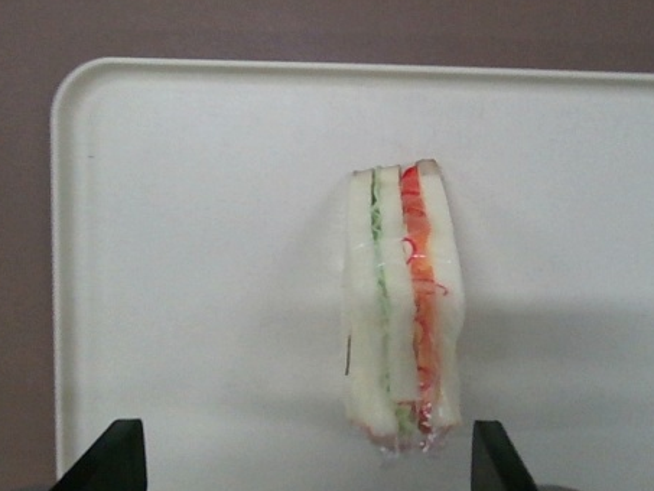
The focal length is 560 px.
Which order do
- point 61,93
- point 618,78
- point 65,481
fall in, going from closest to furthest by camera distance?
point 65,481
point 618,78
point 61,93

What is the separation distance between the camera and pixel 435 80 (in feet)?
0.971

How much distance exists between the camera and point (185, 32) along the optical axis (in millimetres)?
307

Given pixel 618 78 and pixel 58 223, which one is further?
pixel 58 223

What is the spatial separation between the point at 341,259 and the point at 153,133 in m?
0.124

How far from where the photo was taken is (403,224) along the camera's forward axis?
0.277m

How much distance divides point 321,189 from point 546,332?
0.481ft

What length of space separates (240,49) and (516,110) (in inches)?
5.97

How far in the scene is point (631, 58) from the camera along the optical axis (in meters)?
0.287

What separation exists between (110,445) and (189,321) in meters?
0.189

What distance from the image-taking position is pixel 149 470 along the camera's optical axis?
12.92 inches

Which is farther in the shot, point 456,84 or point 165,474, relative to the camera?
point 165,474

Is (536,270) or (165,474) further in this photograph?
(165,474)

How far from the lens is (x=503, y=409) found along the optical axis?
307 mm

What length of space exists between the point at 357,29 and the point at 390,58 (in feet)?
0.077

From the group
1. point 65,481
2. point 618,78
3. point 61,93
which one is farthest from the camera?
point 61,93

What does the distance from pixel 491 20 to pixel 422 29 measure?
37mm

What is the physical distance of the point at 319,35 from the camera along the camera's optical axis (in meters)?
0.301

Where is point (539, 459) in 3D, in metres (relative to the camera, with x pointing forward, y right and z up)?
(0.308, 0.120, -0.121)

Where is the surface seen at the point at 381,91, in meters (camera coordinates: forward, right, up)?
(0.299, 0.030, 0.082)

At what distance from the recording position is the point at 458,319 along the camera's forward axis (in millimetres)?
248

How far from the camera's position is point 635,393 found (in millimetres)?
300

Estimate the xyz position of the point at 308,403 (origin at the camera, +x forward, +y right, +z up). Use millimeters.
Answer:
(317, -10, -90)
